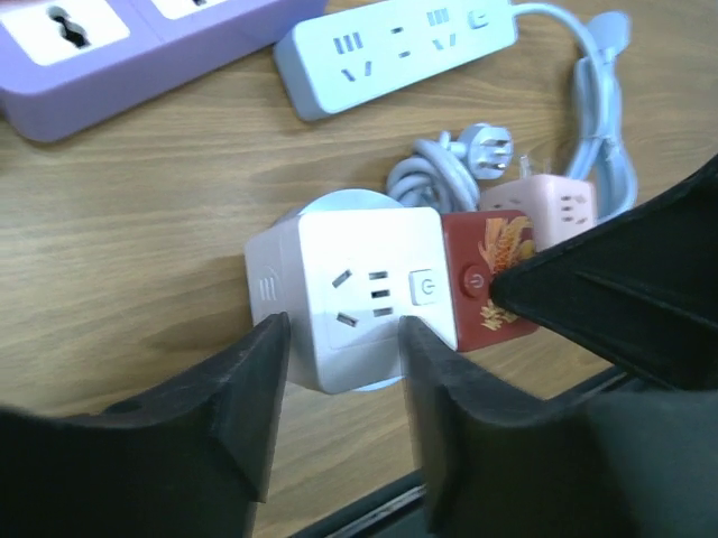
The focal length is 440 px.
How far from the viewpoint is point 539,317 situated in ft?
0.529

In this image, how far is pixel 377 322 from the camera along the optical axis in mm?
147

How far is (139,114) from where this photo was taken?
19.3 centimetres

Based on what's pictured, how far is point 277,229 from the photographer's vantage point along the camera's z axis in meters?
0.151

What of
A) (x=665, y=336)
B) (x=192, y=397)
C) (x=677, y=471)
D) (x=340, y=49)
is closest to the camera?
(x=677, y=471)

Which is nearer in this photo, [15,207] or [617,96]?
[15,207]

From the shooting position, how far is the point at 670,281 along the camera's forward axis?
132 mm

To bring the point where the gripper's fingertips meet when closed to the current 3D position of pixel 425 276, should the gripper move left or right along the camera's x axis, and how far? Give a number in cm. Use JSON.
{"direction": "right", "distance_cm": 2.8}

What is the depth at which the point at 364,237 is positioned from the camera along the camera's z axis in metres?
0.147

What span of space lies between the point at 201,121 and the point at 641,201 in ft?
1.347

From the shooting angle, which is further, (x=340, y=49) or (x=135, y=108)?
(x=340, y=49)

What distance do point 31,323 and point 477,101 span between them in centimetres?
29.0

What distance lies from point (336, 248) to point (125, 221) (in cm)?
10.5

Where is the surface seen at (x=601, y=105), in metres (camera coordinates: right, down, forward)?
(0.183, -0.130, 0.332)

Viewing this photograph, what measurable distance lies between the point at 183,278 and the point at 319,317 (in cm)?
9.2

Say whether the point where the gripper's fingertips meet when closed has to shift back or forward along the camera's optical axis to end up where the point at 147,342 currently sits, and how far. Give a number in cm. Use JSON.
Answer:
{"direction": "forward", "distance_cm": 4.0}

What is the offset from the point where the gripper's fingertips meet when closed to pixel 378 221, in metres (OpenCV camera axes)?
(0.012, -0.035, 0.000)

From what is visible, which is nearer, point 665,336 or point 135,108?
point 665,336

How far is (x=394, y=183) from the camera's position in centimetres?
24.5

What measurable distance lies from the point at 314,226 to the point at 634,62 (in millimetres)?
457

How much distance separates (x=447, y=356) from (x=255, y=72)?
187 mm

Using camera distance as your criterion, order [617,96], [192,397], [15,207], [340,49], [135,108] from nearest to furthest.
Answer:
[192,397], [15,207], [135,108], [340,49], [617,96]

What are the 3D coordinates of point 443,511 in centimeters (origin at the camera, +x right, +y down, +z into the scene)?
(1.5, 4.4, 8.2)

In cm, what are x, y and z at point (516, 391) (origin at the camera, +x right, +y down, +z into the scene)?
(2.9, 2.2, 8.2)

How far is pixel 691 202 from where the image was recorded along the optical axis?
0.125 metres

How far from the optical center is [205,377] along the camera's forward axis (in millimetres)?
91

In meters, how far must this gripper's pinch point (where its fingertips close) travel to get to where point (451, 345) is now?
0.043
